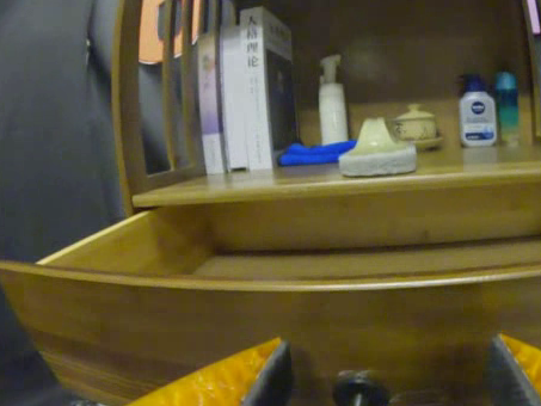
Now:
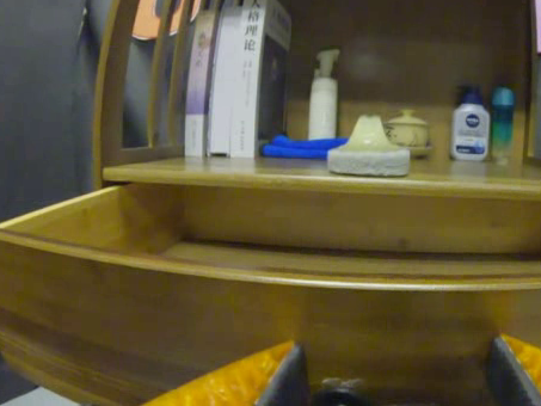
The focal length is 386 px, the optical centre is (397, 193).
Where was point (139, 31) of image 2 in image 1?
[144, 57]
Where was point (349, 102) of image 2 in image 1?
[357, 104]
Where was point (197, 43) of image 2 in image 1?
[202, 66]
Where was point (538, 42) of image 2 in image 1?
[532, 24]
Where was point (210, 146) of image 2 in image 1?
[230, 162]
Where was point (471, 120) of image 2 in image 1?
[476, 107]
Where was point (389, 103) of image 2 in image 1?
[396, 100]
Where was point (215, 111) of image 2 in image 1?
[229, 129]
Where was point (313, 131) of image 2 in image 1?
[326, 137]
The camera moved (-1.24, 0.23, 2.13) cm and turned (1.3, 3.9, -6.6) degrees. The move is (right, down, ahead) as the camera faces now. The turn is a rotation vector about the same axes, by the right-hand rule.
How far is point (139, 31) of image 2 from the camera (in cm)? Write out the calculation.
In image 1: (144, 57)
Lens distortion: too large to triangulate
Depth ≈ 87.8 cm
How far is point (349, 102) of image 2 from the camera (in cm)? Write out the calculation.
In image 1: (357, 104)
Lens distortion: too large to triangulate
Depth ≈ 63.7 cm
